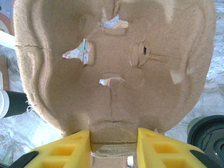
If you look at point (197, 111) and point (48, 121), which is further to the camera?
point (197, 111)

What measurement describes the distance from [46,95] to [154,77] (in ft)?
0.242

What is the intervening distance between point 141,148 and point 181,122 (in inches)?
10.81

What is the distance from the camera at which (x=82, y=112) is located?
0.090m

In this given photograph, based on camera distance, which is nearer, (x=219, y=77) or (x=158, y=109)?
(x=158, y=109)

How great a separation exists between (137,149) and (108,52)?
0.240ft

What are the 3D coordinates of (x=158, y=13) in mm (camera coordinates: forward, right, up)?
(81, 28, 43)

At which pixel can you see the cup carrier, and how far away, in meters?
(115, 70), 0.112 meters

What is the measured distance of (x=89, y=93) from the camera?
0.102 meters

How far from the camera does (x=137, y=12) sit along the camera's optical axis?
85 mm

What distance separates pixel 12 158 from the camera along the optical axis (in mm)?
467

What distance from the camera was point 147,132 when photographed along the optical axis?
8.2cm

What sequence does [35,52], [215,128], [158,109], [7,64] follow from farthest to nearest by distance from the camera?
[7,64]
[215,128]
[158,109]
[35,52]

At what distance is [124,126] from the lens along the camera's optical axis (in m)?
0.088

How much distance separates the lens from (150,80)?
103 mm

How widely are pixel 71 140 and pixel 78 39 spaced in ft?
0.221

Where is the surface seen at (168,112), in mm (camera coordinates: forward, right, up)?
(90, 37, -19)

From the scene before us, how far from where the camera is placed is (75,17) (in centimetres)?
8.9
